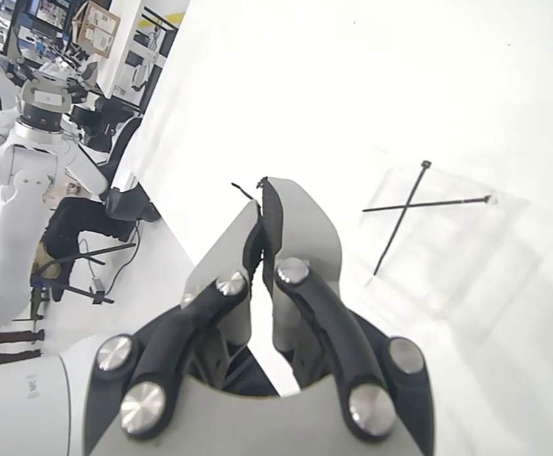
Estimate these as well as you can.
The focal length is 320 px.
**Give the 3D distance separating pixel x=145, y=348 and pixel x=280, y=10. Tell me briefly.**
About 47.7 centimeters.

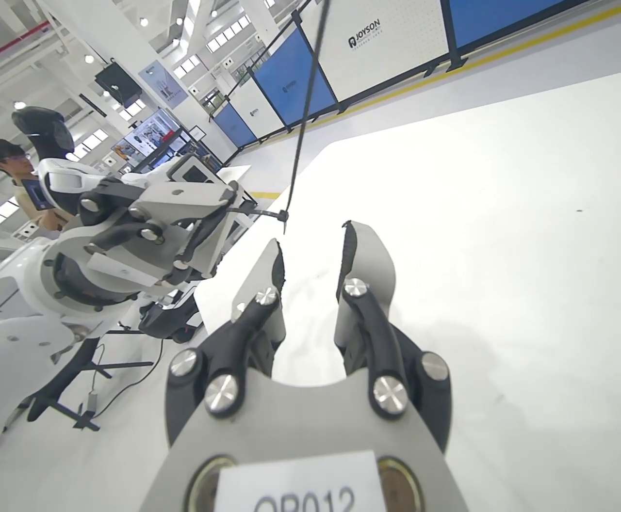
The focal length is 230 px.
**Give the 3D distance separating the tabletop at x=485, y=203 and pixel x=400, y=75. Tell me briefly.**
About 256.6 centimeters.

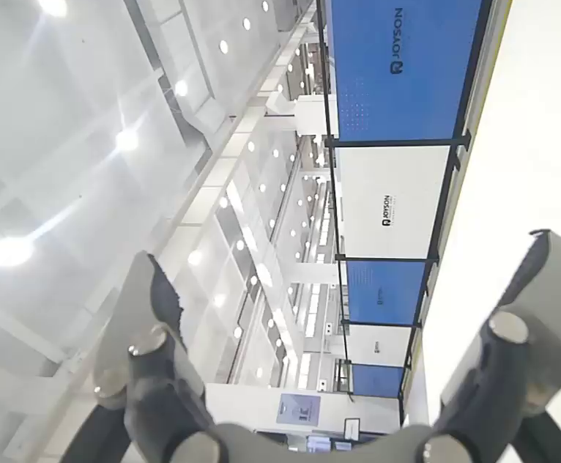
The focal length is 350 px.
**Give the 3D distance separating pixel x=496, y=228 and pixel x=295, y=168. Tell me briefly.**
About 522.5 centimeters.

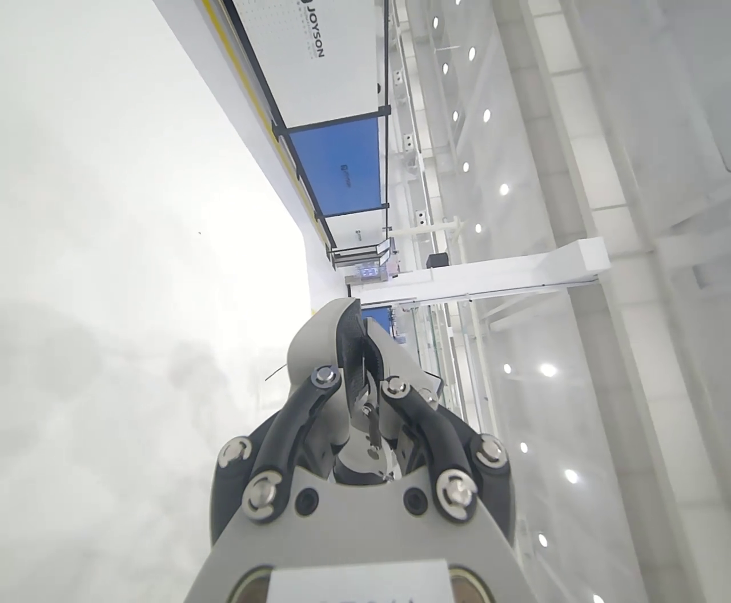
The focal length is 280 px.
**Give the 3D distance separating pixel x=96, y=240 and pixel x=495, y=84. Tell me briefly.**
About 524.3 centimeters.

